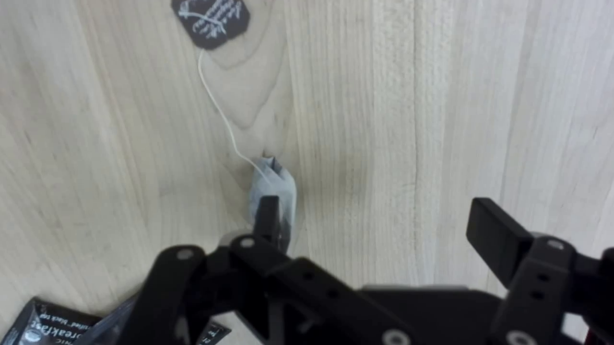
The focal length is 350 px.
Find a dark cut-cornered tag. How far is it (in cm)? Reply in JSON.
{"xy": [213, 22], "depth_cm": 15.4}
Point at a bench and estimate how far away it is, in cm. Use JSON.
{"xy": [407, 125], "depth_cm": 19.3}
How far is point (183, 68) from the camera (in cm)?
16.0
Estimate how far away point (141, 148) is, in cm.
16.9
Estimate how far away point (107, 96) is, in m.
0.158
